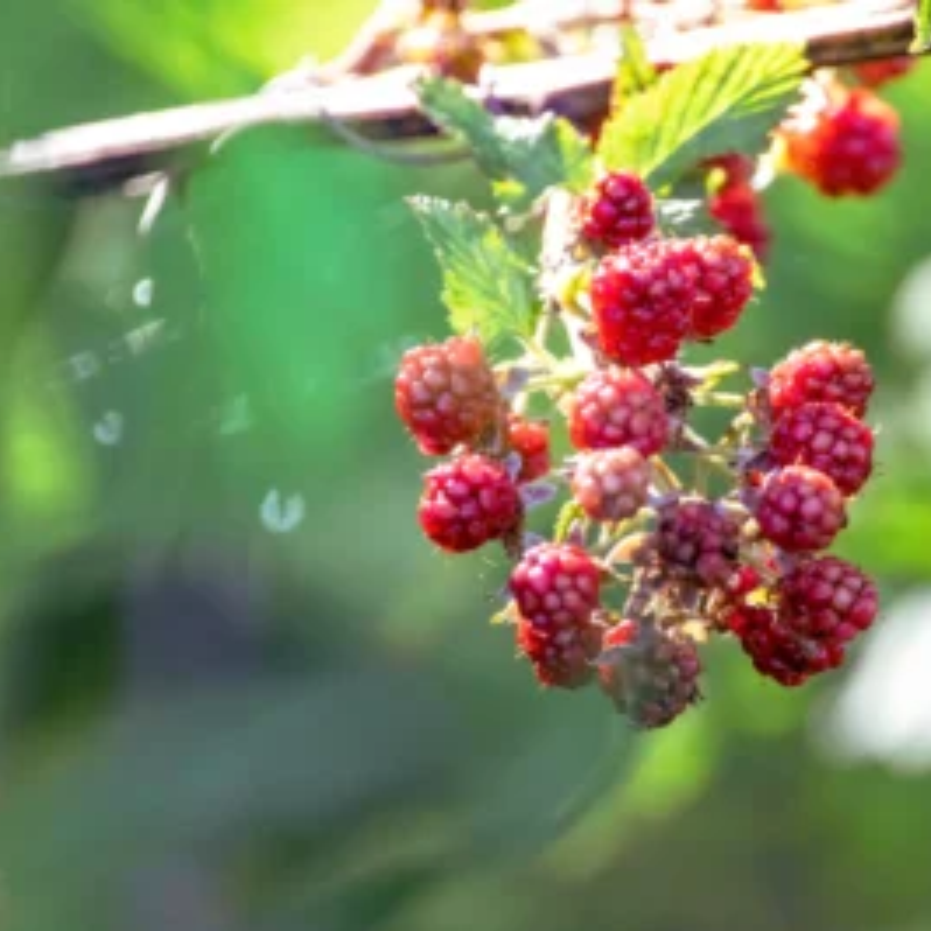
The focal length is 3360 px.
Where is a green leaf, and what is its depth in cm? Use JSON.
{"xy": [705, 110], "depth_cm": 41.1}
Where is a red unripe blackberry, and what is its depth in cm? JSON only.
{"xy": [645, 302], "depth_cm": 38.3}
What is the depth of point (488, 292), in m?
0.40
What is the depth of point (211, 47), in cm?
54.8
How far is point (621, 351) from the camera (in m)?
0.39
